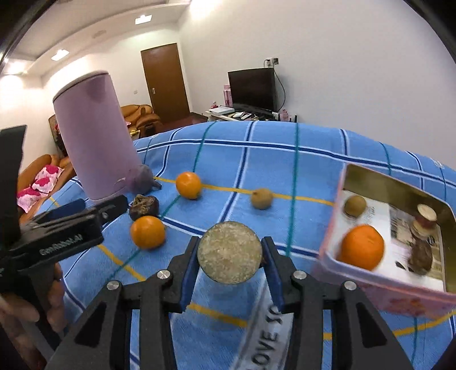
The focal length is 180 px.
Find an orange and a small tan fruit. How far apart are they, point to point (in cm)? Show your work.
Orange: pixel (148, 233), depth ≈ 16.4 cm
Small tan fruit: pixel (262, 197), depth ≈ 20.1 cm
Offset in the image plane ≈ 12.7 cm
Depth offset = 20.1 - 16.4 = 3.7 cm
Straight-line distance = √(offset in the image plane² + depth offset²) = √(12.7² + 3.7²) = 13.2 cm
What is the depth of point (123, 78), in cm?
278.0
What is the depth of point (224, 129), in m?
0.292
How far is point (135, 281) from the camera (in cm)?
14.4
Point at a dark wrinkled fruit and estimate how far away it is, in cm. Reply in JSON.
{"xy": [144, 206], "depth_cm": 20.2}
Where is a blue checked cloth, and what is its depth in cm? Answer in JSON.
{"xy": [222, 330], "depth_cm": 10.4}
